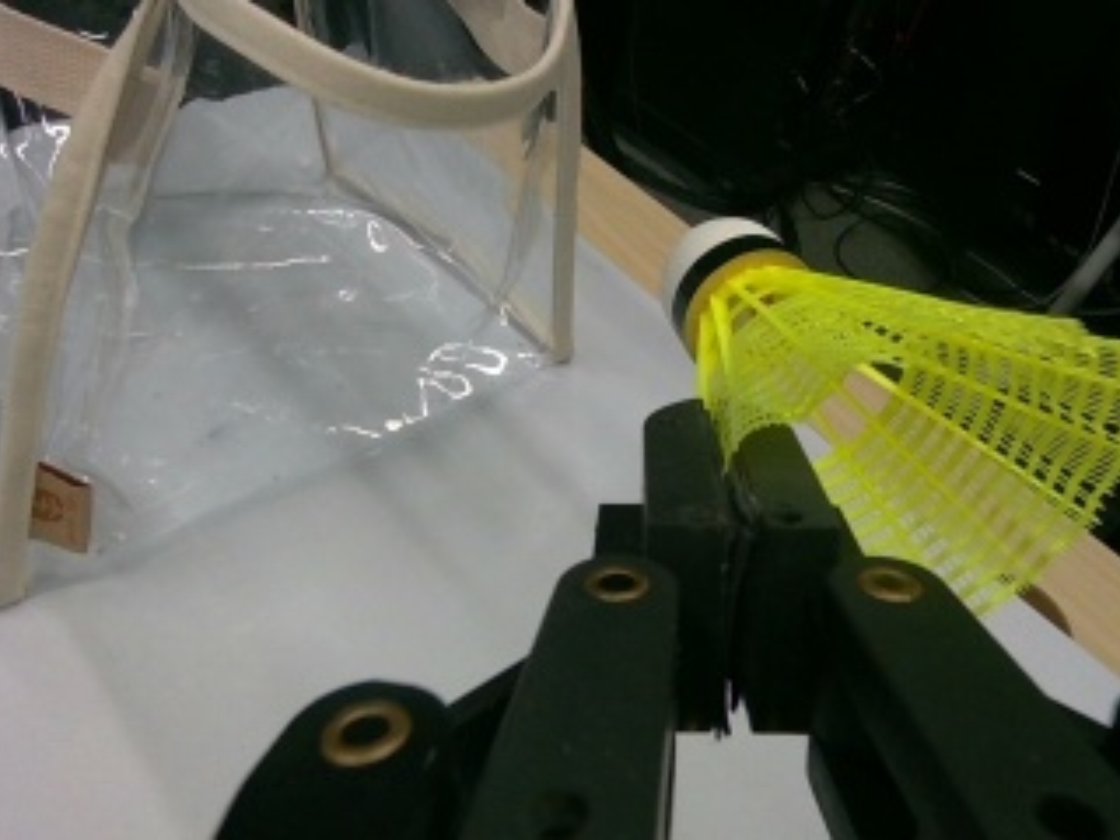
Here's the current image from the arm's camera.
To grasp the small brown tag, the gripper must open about 1.9 cm.
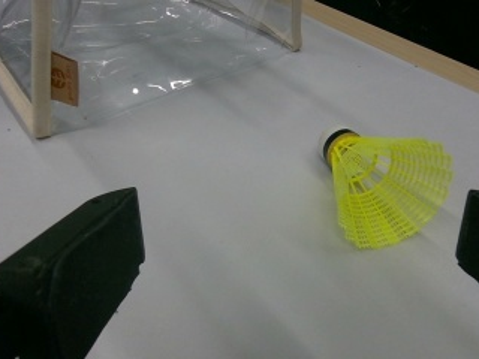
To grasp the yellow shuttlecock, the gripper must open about 5.9 cm.
